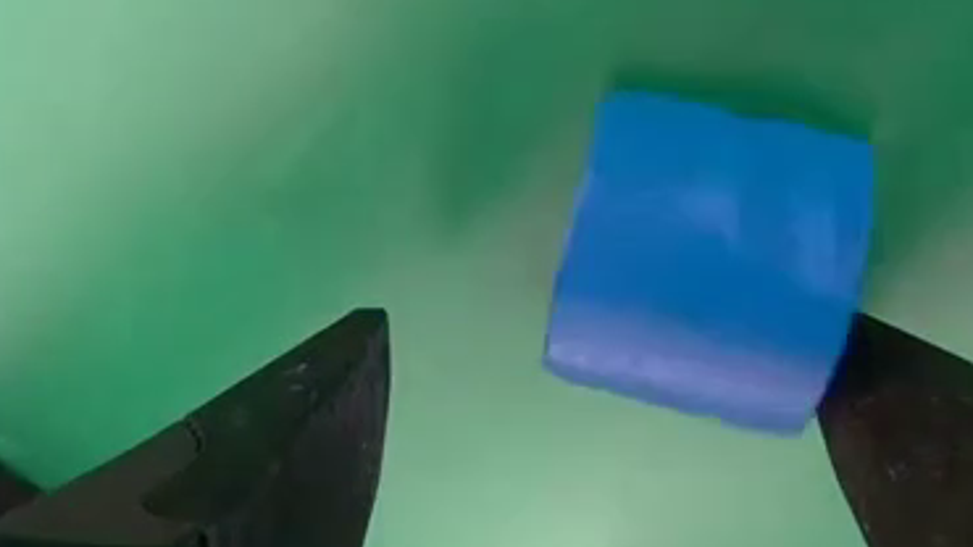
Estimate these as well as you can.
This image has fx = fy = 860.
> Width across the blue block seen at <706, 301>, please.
That'd be about 28 millimetres.
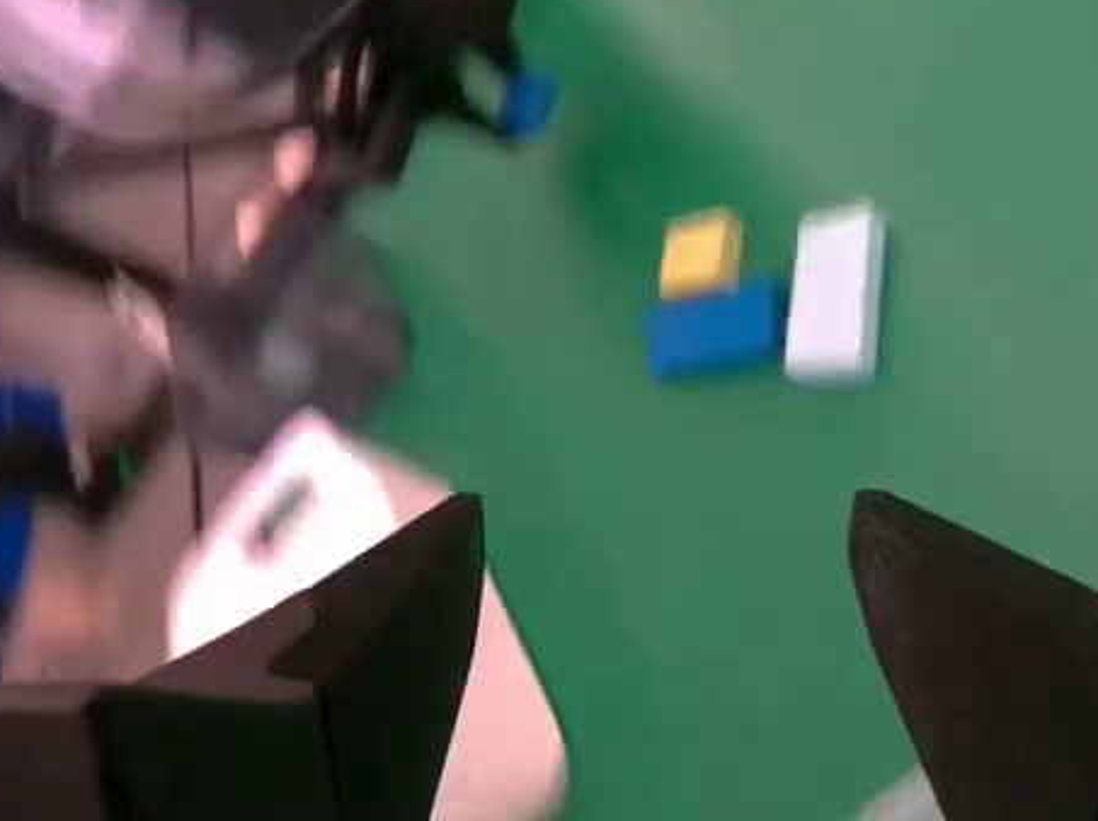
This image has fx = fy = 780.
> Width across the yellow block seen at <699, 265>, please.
That'd be about 32 millimetres.
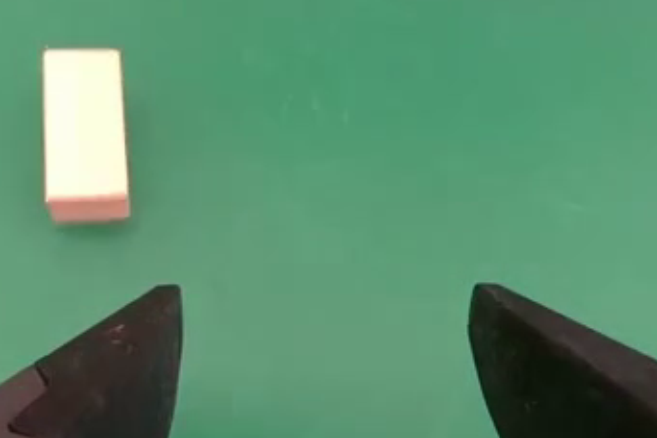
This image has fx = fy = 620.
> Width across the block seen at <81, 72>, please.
That'd be about 28 millimetres.
